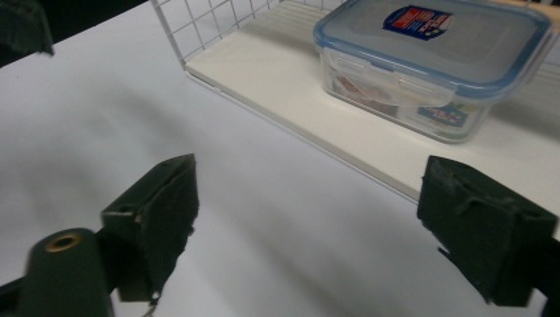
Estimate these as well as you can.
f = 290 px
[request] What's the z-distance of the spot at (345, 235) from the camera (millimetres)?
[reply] It's 171 mm away.
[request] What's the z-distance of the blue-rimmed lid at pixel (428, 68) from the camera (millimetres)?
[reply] It's 155 mm away.
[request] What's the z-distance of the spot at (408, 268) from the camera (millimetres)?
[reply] It's 154 mm away.
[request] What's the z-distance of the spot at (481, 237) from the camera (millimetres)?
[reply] It's 69 mm away.
